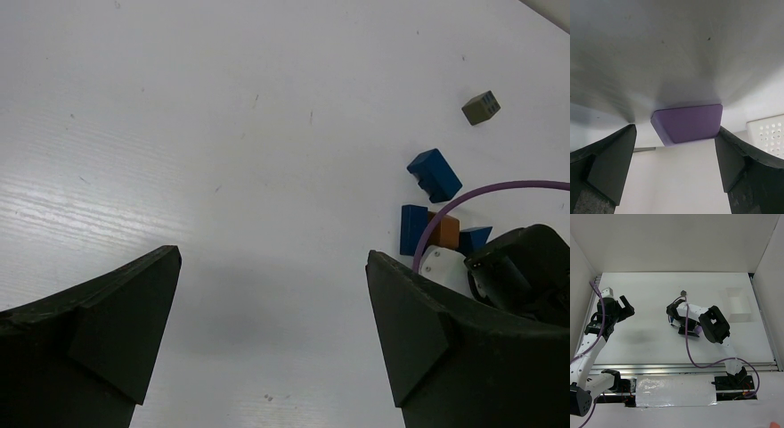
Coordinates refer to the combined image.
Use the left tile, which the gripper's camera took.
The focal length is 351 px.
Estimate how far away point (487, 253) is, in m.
0.28
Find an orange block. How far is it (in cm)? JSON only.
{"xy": [444, 232], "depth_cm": 41.2}
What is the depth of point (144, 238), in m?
0.32
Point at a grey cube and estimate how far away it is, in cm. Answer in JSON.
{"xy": [481, 108], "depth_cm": 45.2}
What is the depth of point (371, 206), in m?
0.41
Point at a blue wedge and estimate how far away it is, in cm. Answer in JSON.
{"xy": [473, 239], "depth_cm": 42.3}
